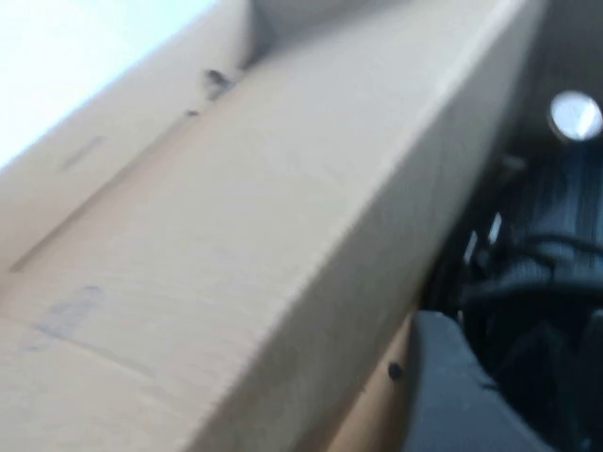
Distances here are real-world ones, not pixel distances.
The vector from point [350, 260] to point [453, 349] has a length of 0.071 meters.
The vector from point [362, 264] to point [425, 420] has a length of 0.101 meters.
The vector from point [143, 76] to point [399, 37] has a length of 0.148 meters.
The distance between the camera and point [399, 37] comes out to 0.243 meters.
